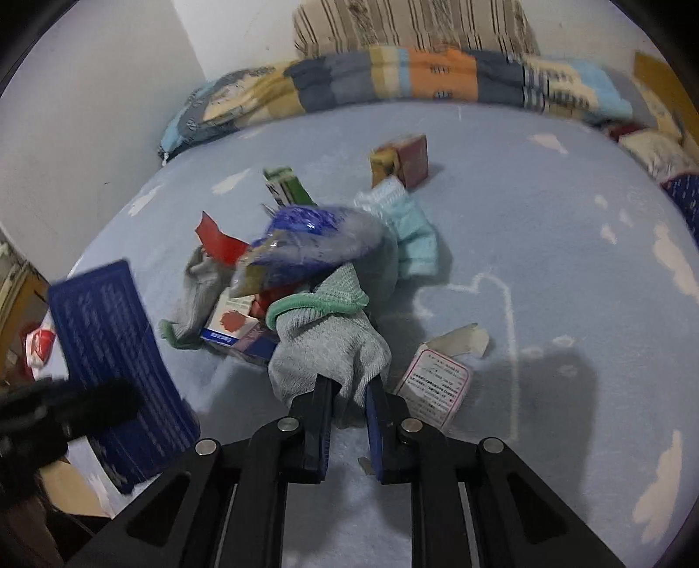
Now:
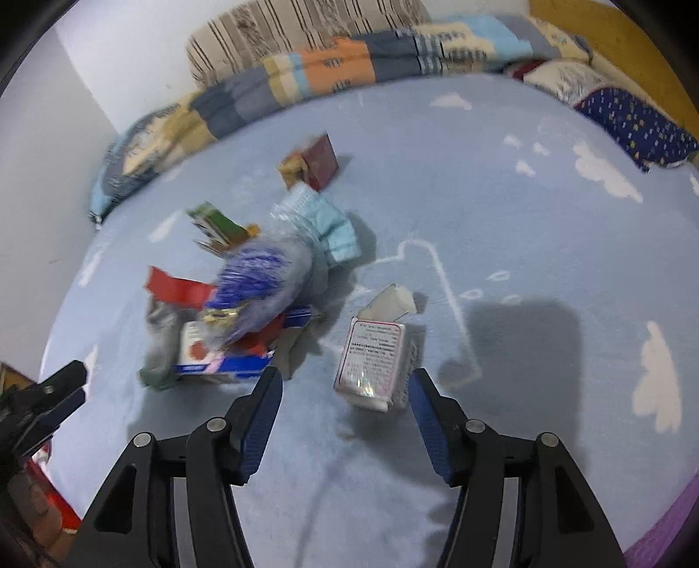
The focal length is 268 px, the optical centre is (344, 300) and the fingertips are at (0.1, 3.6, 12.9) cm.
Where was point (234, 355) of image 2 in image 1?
[269, 339]
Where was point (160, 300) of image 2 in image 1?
[205, 254]
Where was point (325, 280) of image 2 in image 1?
[391, 289]
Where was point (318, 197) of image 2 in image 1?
[408, 199]
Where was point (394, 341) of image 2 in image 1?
[458, 387]
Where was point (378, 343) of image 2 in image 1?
[442, 383]
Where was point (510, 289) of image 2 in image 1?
[568, 358]
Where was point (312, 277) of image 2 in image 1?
[380, 282]
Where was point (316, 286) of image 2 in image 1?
[379, 292]
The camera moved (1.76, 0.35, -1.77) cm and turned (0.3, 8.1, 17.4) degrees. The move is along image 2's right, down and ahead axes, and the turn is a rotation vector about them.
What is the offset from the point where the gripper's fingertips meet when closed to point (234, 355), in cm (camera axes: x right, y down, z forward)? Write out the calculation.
In image 1: (269, 339)
Lens distortion: too large to triangulate
Depth by eye ~ 17.3 cm
Right of the camera ~ -7.7 cm
Down from the camera ~ 3.8 cm
Offset = (right, down, depth) - fingertips = (-7.7, 3.8, 17.3) - (0.1, 3.6, 12.9) = (-7.8, 0.2, 4.4) cm
Between the fingers? no
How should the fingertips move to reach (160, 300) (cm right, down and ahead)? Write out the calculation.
In image 1: (205, 254)
Lens distortion: too large to triangulate
Depth by eye ~ 18.7 cm
Right of the camera ~ -15.5 cm
Down from the camera ~ 0.0 cm
Offset = (right, down, depth) - fingertips = (-15.5, 0.0, 18.7) - (0.1, 3.6, 12.9) = (-15.6, -3.6, 5.8) cm
Between the fingers? no
